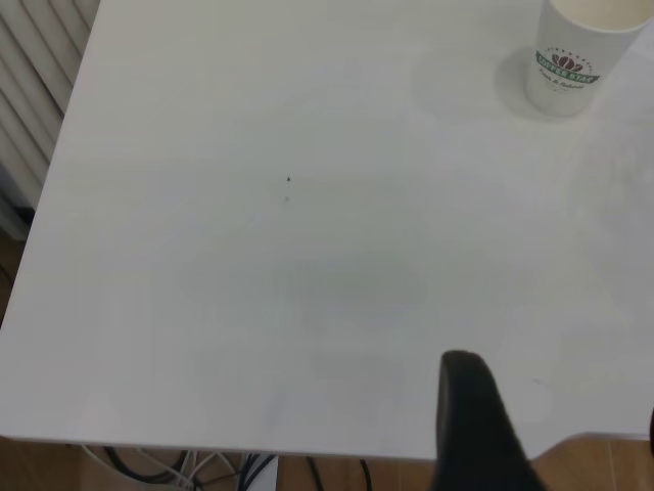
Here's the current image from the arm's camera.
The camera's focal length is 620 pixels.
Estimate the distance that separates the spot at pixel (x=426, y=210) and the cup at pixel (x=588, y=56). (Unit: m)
About 0.176 m, straight-line.
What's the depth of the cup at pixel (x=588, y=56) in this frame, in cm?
About 50.5 cm from the camera.
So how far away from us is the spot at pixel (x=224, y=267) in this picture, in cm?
I'd say 53.3 cm.
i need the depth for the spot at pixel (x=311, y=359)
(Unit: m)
Approximately 0.497 m.
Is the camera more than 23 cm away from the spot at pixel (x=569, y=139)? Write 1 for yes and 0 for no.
1
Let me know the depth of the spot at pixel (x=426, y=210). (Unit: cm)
Approximately 55.2 cm.
